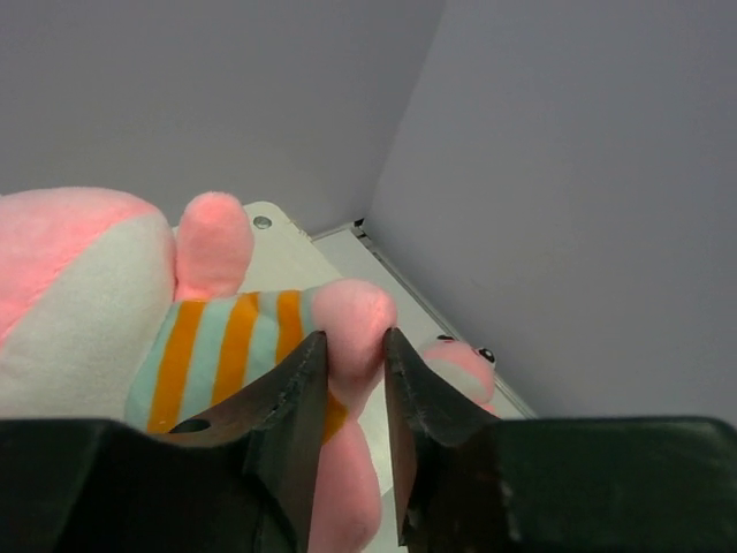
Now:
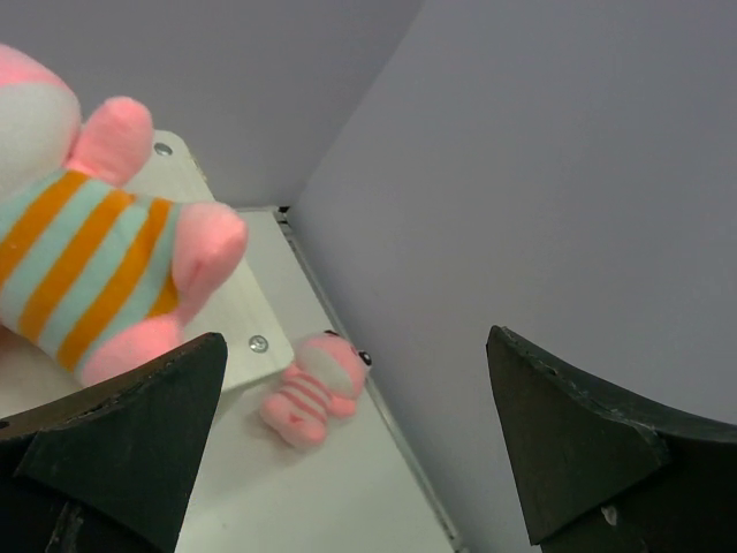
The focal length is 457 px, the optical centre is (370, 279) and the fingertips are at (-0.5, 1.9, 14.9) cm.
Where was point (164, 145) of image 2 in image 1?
[261, 218]
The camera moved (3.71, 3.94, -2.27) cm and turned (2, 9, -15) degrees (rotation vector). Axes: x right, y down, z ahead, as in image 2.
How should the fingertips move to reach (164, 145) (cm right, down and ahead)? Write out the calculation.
In image 1: (261, 218)
Lens distortion: small
Without the rotation = (261, 218) rotated by (-2, -9, 15) degrees = (202, 195)
Parallax in y = 195 - 145 = 50 px
Pixels from centre = 195 - 279 = -84 px
Depth = (focal length * move down - pixels from centre * move ahead) / parallax = (457 * 3.94 - (-84) * (-2.27)) / 50 = (1800.58 - 190.68) / 50 = 1609.9 / 50 = 32.2 cm
Right of the camera: about -14.7 cm
Down from the camera: about -9.5 cm
From the fingertips = (right, down, depth) - fingertips = (-14.7, -9.5, 32.2) - (-0.5, 1.9, 14.9) = (-14.2, -11.4, 17.3) cm
Would closing now pinch that exact spot? no
